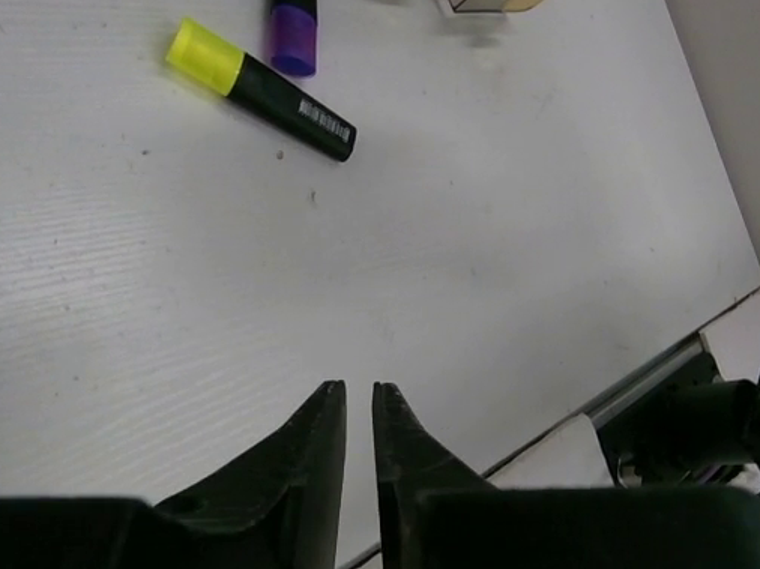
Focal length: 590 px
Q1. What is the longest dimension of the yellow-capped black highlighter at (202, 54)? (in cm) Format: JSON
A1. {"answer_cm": 10.3}

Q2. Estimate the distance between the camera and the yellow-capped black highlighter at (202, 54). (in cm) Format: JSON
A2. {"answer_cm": 27.7}

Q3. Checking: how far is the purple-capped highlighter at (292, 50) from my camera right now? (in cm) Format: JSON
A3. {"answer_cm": 31.0}

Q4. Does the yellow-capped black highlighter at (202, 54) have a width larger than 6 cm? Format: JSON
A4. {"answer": false}

